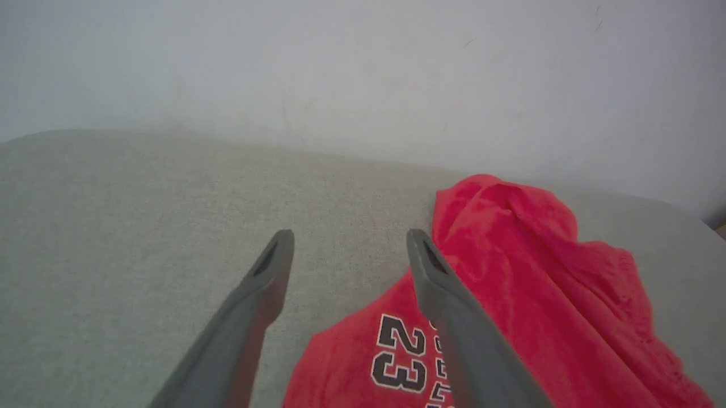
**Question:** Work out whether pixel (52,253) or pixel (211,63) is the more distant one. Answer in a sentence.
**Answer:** Pixel (211,63) is deeper.

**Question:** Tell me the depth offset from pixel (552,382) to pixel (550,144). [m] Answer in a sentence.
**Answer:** I'd say 0.340 meters.

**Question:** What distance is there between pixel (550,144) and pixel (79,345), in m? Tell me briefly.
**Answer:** ~0.661 meters

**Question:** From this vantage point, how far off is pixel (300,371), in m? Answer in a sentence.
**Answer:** Pixel (300,371) sits about 0.158 meters away.

